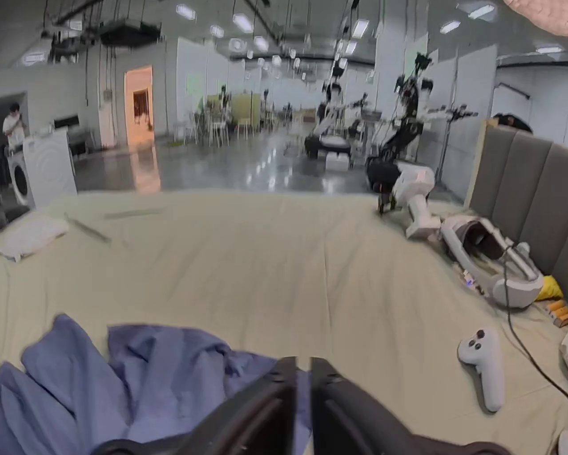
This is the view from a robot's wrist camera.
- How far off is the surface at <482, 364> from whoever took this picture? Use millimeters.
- 232 millimeters
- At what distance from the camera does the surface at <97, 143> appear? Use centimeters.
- 548.6 centimeters
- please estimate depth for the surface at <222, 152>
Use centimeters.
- 427.9 centimeters
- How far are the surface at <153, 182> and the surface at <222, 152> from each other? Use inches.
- 63.1 inches
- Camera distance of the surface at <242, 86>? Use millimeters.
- 6227 millimeters
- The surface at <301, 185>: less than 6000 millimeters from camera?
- yes
